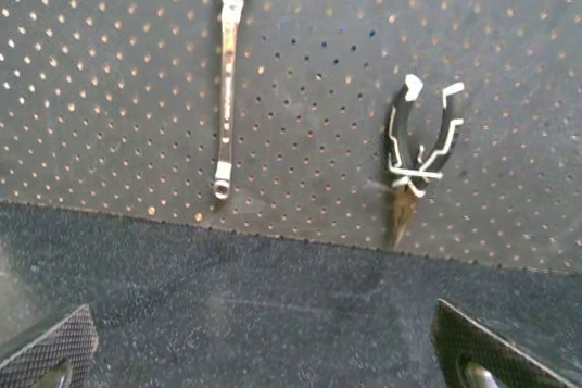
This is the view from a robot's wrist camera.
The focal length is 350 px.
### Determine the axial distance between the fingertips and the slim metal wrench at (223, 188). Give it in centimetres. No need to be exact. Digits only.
25

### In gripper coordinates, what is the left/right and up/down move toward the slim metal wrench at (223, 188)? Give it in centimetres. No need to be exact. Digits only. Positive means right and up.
(-5, -8)

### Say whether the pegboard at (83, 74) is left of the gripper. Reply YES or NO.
YES

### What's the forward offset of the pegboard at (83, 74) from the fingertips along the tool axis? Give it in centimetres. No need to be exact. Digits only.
26

